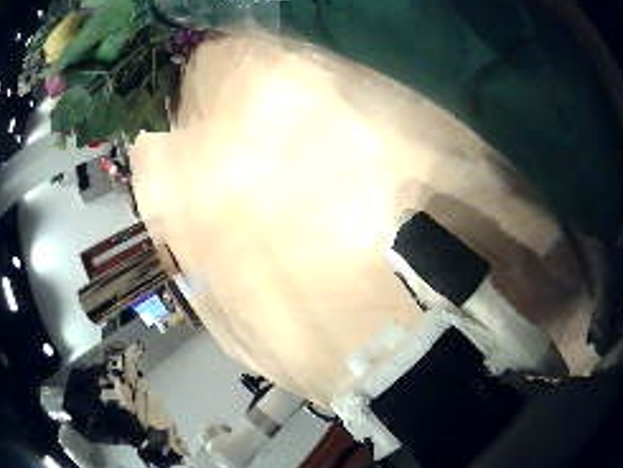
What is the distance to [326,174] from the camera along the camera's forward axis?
89 millimetres

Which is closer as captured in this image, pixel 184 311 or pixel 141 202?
pixel 141 202

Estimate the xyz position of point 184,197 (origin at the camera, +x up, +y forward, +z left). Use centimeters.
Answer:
(4.7, 21.8, 16.6)

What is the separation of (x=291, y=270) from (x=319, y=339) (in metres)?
0.082

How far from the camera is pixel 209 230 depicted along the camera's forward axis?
0.208 m

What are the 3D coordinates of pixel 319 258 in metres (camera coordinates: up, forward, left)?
(-0.015, 0.119, -0.005)

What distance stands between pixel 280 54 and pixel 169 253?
57.6 cm

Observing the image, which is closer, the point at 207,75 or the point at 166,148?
the point at 207,75

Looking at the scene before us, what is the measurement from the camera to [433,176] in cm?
6.3

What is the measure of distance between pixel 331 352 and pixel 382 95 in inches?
7.95

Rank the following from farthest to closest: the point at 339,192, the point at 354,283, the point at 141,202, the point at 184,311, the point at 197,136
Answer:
the point at 184,311 > the point at 141,202 > the point at 197,136 > the point at 354,283 > the point at 339,192

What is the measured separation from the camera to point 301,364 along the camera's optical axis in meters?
0.240

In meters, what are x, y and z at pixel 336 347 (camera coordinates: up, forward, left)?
(-0.104, 0.160, -0.024)

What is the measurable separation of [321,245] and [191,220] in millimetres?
208

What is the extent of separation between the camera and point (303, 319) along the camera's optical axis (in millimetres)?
168

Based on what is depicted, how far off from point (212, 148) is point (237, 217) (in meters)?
0.061

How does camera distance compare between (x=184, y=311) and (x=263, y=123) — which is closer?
(x=263, y=123)

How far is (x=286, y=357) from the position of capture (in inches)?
10.22

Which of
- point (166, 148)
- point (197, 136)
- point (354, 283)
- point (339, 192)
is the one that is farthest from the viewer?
point (166, 148)

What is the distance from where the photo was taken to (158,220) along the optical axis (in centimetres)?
40.8

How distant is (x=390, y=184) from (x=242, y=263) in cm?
16.3

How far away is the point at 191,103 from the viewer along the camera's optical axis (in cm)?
12.6

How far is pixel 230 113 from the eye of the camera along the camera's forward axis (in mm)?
106
